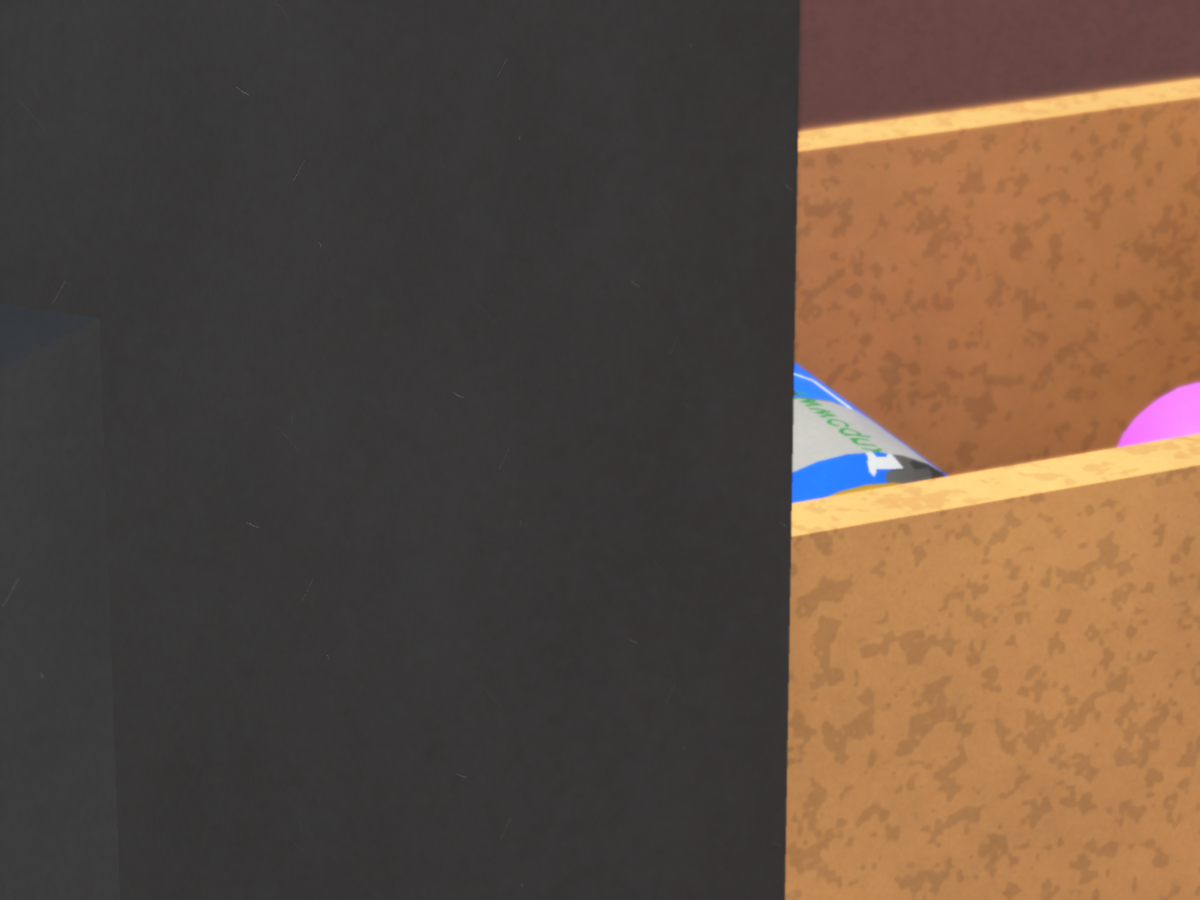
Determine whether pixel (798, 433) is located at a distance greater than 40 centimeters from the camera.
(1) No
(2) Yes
(2) Yes
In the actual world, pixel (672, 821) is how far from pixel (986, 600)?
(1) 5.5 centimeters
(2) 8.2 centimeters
(2) 8.2 centimeters
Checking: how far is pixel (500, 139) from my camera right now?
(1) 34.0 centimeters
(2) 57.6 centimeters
(2) 57.6 centimeters
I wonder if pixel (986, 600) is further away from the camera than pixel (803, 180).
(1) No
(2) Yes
(1) No
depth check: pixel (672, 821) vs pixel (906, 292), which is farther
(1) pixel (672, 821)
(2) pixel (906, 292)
(2) pixel (906, 292)
